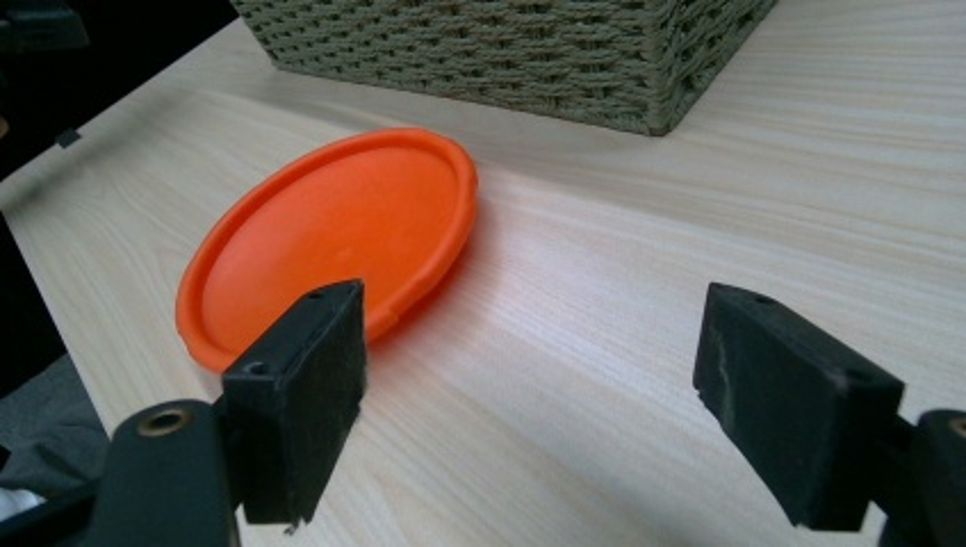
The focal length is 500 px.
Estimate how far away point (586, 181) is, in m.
0.218
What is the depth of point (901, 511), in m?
0.061
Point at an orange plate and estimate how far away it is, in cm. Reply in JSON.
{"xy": [361, 215], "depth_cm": 25.0}
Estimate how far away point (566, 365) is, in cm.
16.6
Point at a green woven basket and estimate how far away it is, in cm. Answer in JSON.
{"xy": [609, 62], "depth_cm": 20.9}
